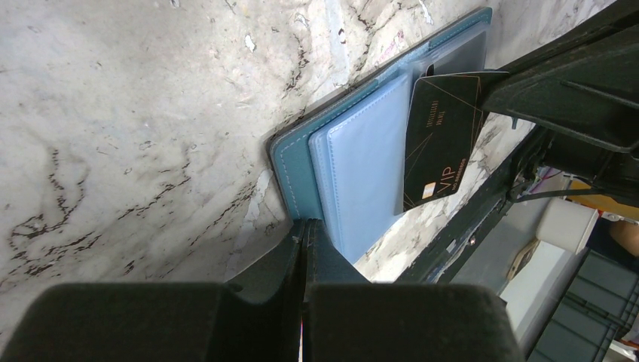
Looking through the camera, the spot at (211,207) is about 11.5 cm away.
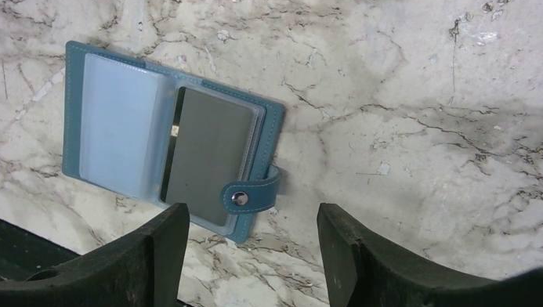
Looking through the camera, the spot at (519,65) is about 17.6 cm away.
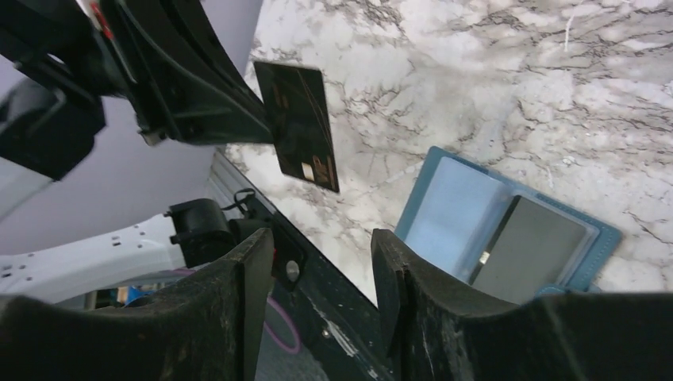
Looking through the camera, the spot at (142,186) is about 69.0 cm away.
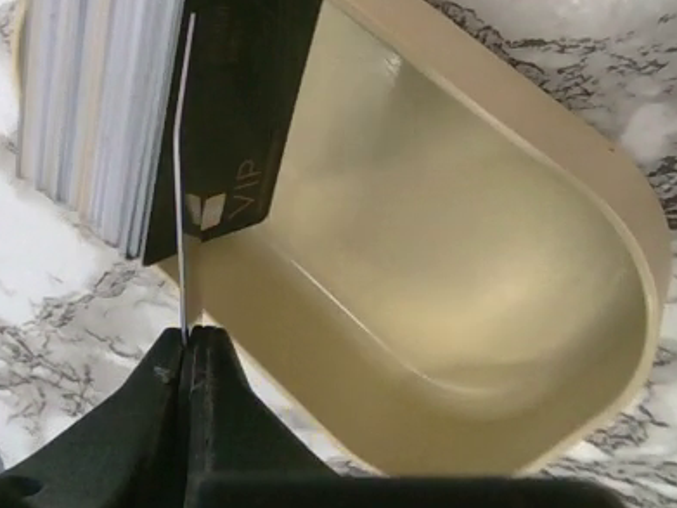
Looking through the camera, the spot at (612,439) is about 22.4 cm away.
